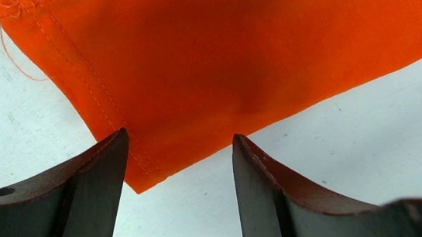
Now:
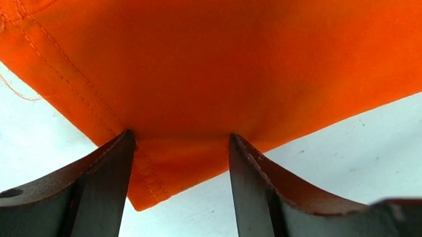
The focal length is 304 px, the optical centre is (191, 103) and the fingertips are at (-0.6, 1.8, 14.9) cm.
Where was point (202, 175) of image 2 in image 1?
[195, 156]
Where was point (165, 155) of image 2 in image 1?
[159, 139]
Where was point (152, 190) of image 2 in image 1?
[149, 172]
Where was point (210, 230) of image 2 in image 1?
[203, 213]
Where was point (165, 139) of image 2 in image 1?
[160, 121]
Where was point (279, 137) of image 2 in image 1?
[262, 120]
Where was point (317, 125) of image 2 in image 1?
[299, 107]
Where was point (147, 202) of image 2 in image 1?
[145, 184]
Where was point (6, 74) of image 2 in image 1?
[19, 56]
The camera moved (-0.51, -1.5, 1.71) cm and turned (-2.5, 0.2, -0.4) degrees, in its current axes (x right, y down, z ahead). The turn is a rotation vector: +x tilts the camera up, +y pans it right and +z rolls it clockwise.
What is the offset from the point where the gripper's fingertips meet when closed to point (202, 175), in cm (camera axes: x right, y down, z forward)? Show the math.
In image 1: (195, 156)
Lens distortion: small
Corrected for the turn = (195, 156) rotated by (2.5, -0.2, 0.4) degrees = (194, 142)
Parallax in y = 142 - 175 = -33 px
Pixels from centre = 142 - 103 = 39 px
Depth = (focal length · move down - pixels from centre · move ahead) / parallax = (304 · (-1.5) - 39 · 1.71) / (-33) = (-456 - 66.69) / (-33) = -522.69 / (-33) = 15.8 cm
Right of the camera = (x - centre x) · depth / focal length = (202 - 191) · 15.8 / 304 = 0.6 cm
Down from the camera = (y - centre y) · depth / focal length = (175 - 103) · 15.8 / 304 = 3.7 cm
From the fingertips = (right, down, depth) - fingertips = (0.6, 3.7, 15.8) - (-0.6, 1.8, 14.9) = (1.2, 1.9, 0.9) cm
Between the fingers? no
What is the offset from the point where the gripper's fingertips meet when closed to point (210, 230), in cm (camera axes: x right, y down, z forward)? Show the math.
In image 1: (203, 213)
Lens distortion: small
Corrected for the turn = (203, 213) rotated by (2.5, -0.2, 0.4) degrees = (201, 198)
Parallax in y = 198 - 230 = -32 px
Pixels from centre = 198 - 103 = 95 px
Depth = (focal length · move down - pixels from centre · move ahead) / parallax = (304 · (-1.5) - 95 · 1.71) / (-32) = (-456 - 162.45) / (-32) = -618.45 / (-32) = 19.3 cm
Right of the camera = (x - centre x) · depth / focal length = (210 - 191) · 19.3 / 304 = 1.2 cm
Down from the camera = (y - centre y) · depth / focal length = (230 - 103) · 19.3 / 304 = 8.1 cm
From the fingertips = (right, down, depth) - fingertips = (1.2, 8.1, 19.3) - (-0.6, 1.8, 14.9) = (1.8, 6.3, 4.4) cm
Between the fingers? no
